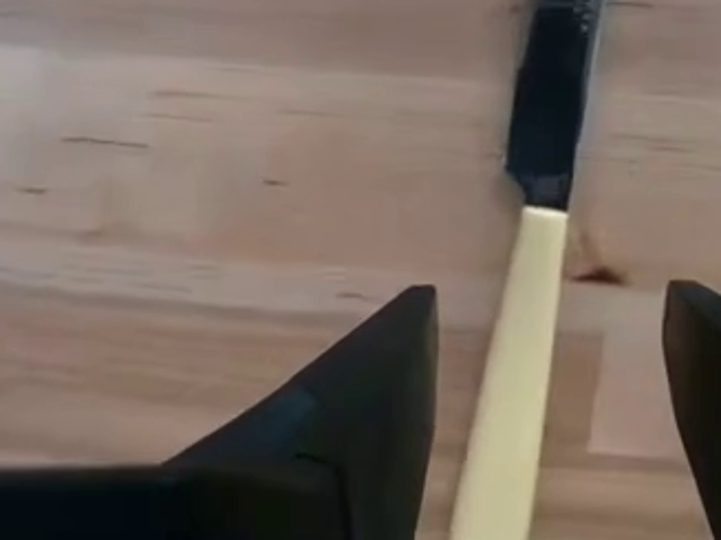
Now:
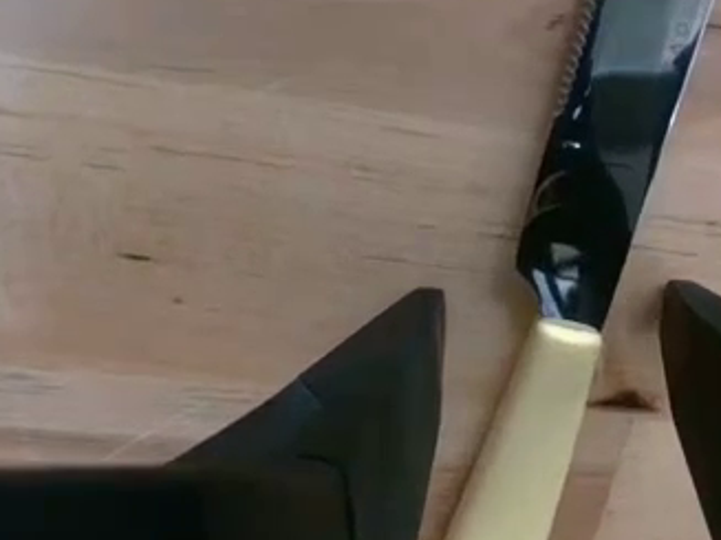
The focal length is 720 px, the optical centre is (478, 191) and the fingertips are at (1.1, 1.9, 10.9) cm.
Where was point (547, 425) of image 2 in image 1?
[533, 307]
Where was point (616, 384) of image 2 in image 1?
[591, 261]
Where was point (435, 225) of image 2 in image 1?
[450, 150]
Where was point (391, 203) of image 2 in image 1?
[422, 136]
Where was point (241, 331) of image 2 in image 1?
[336, 229]
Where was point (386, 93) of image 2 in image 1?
[414, 65]
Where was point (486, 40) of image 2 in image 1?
[470, 25]
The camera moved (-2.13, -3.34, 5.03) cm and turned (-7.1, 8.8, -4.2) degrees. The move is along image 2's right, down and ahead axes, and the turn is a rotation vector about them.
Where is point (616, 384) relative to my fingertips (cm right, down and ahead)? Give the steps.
Match in image 1: (591, 261)
Lens distortion: small
With the camera's turn undone = (591, 261) rotated by (7.1, -8.8, 4.2) degrees = (477, 175)
Shift in y = 175 - 384 = -209 px
Pixels from centre = 175 - 191 = -16 px
Depth = (focal length · move down - pixels from centre · move ahead) / shift = (720 · (-3.34) - (-16) · 5.03) / (-209) = (-2404.8 - (-80.48)) / (-209) = -2324.32 / (-209) = 11.1 cm
Right of the camera = (x - centre x) · depth / focal length = (616 - 478) · 11.1 / 720 = 2.1 cm
Down from the camera = (y - centre y) · depth / focal length = (384 - 191) · 11.1 / 720 = 3.0 cm
Offset = (right, down, depth) - fingertips = (2.1, 3.0, 11.1) - (1.1, 1.9, 10.9) = (1.0, 1.1, 0.2) cm
Would the fingertips close on that exact spot? maybe
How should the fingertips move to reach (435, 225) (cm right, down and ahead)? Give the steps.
Match in image 1: (450, 150)
Lens distortion: small
With the camera's turn undone = (450, 150) rotated by (7.1, -8.8, 4.2) degrees = (343, 52)
Shift in y = 52 - 225 = -173 px
Pixels from centre = 52 - 191 = -139 px
Depth = (focal length · move down - pixels from centre · move ahead) / shift = (720 · (-3.34) - (-139) · 5.03) / (-173) = (-2404.8 - (-699.17)) / (-173) = -1705.63 / (-173) = 9.9 cm
Right of the camera = (x - centre x) · depth / focal length = (435 - 478) · 9.9 / 720 = -0.6 cm
Down from the camera = (y - centre y) · depth / focal length = (225 - 191) · 9.9 / 720 = 0.5 cm
Offset = (right, down, depth) - fingertips = (-0.6, 0.5, 9.9) - (1.1, 1.9, 10.9) = (-1.7, -1.4, -1.0) cm
Would the fingertips close on that exact spot? maybe
